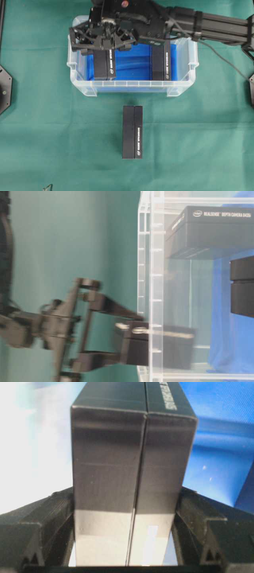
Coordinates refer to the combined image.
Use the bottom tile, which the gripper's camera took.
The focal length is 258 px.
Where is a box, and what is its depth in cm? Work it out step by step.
Position in the image: (127, 461)
Opposite edges: (72, 474), (184, 474)
Size in the image = 184 - 72 = 112 px
Physical size ≈ 4.8 cm
Depth = focal length × physical size / size in the image = 258 × 4.8 / 112 = 11.1 cm
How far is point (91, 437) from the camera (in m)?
0.098
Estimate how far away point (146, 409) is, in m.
0.096
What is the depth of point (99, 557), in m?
0.144
